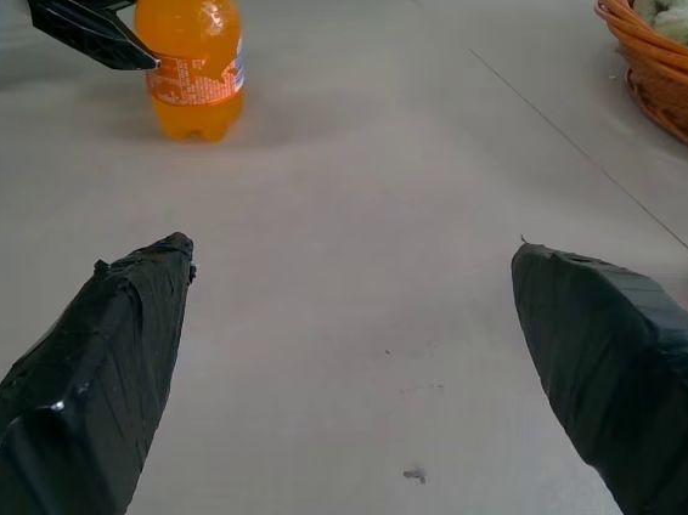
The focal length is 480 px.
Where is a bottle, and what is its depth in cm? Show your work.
Pixel: (187, 16)
Endpoints: (142, 39), (241, 28)
Size in the image = sqrt((241 - 142)**2 + (39 - 28)**2) = 100 px
Actual size ~ 5.7 cm
Distance from the camera = focal length * actual size / size in the image = 480 * 5.7 / 100 = 27.4 cm
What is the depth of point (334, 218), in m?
0.276
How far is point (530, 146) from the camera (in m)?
0.332
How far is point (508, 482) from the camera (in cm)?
18.4
